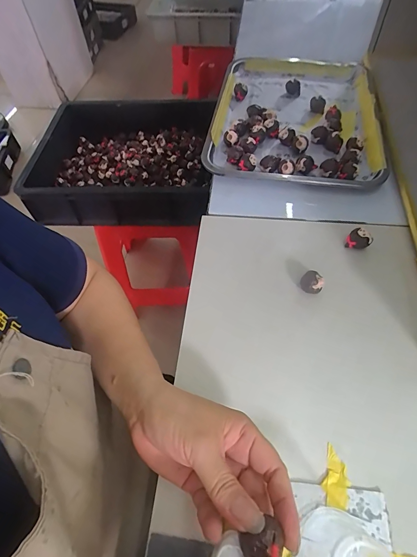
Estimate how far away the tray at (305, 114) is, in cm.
54.7
